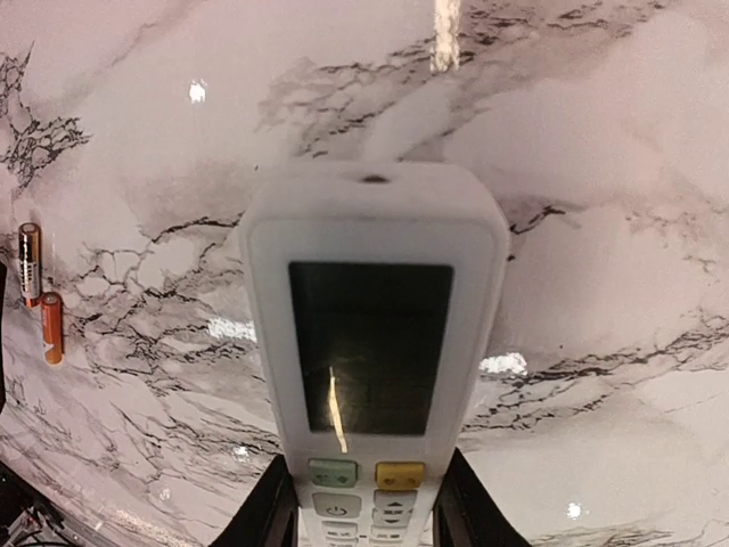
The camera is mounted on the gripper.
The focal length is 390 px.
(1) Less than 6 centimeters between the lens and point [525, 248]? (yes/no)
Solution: no
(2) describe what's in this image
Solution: A white remote with a dark screen and green and yellow buttons is at the black gripper fingers, above a marble-patterned surface with two batteries lying off to the left.
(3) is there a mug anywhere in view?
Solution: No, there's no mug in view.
